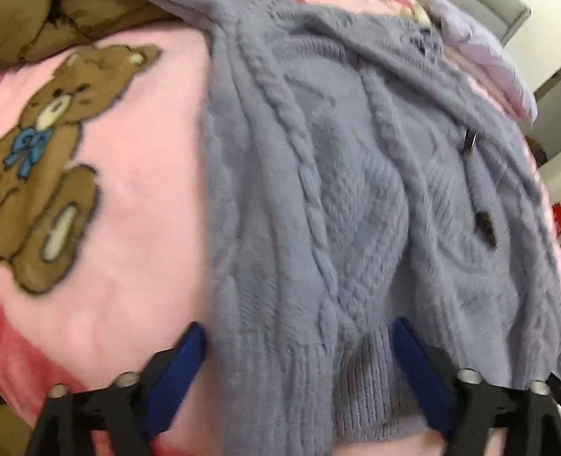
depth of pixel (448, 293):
11.3 cm
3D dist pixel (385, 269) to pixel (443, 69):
44.3 cm
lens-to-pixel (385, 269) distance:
11.4 cm
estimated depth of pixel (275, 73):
16.0 cm
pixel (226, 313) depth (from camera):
9.6 cm
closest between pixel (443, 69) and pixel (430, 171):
pixel (430, 171)
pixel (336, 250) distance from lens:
11.6 cm
